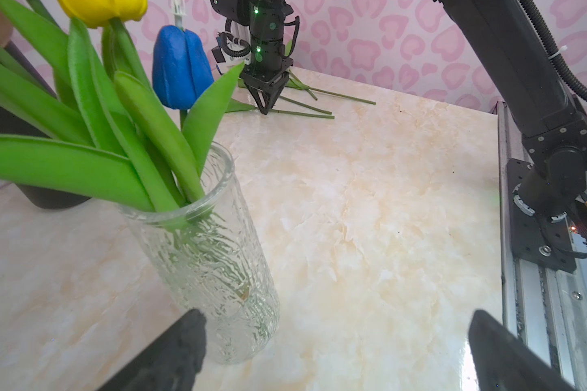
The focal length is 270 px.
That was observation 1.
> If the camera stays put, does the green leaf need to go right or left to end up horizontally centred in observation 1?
right
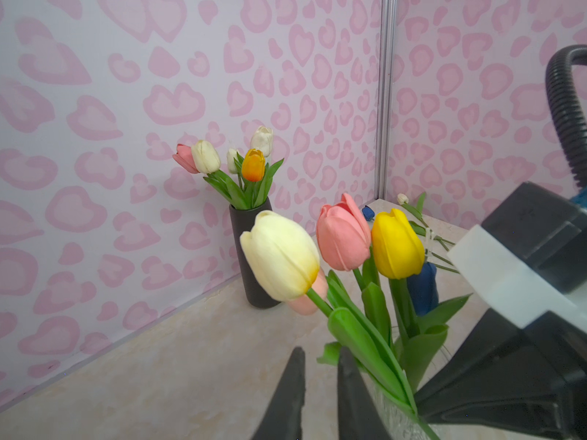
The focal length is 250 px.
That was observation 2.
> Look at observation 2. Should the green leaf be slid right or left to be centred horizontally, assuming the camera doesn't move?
left
